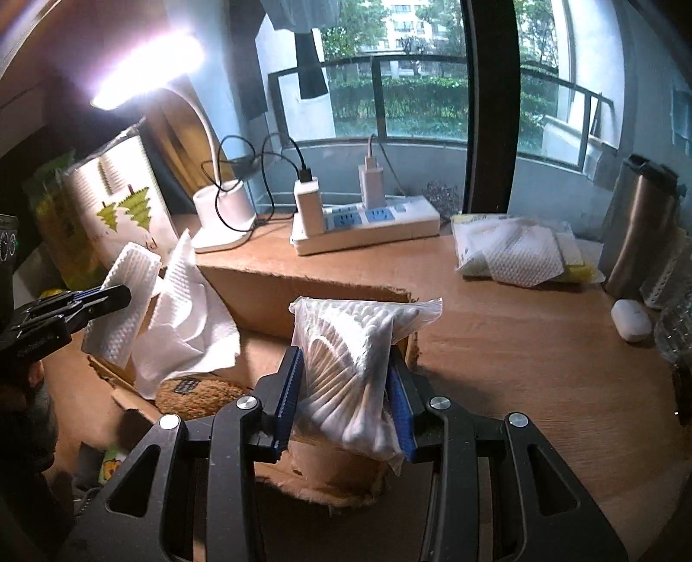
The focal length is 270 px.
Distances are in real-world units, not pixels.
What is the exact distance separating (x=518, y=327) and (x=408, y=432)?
0.644ft

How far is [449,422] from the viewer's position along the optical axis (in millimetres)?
67

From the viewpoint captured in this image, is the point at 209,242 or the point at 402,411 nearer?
the point at 402,411

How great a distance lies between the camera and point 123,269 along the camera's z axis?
161 mm

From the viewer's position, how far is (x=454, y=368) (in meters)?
0.19

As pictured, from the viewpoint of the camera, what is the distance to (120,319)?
154mm

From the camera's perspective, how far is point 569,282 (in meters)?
0.22

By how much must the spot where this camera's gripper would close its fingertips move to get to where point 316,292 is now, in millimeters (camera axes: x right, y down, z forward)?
(-19, -29, 60)

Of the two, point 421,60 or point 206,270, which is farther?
point 421,60

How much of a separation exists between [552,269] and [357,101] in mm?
405

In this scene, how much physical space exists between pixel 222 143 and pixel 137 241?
201 mm

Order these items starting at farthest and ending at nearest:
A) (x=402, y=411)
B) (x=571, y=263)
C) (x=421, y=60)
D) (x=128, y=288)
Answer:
(x=421, y=60) → (x=571, y=263) → (x=128, y=288) → (x=402, y=411)

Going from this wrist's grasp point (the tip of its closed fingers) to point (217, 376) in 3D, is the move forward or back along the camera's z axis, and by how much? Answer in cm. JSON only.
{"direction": "forward", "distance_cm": 5.0}

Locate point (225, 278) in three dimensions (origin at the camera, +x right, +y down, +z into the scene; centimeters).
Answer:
(-10.0, -0.3, 21.4)

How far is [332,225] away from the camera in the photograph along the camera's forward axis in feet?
1.07

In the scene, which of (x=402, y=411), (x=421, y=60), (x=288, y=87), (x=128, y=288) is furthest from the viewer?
(x=288, y=87)

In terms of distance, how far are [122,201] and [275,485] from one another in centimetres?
38.5

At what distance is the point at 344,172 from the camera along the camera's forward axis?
0.48 metres

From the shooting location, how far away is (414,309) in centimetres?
11.3

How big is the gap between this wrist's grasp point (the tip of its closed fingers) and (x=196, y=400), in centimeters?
11.2

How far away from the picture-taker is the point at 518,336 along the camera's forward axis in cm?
19.9

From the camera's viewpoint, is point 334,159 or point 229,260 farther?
point 334,159

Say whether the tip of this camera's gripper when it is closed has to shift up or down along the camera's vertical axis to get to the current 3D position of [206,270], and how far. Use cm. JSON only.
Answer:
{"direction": "up", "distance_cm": 4.7}

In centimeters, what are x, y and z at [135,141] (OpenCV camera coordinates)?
(-28.8, -19.5, 24.5)

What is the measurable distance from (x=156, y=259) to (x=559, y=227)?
440 mm

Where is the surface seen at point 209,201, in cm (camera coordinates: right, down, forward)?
(-20.4, -12.4, 36.1)

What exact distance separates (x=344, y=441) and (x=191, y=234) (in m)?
0.46
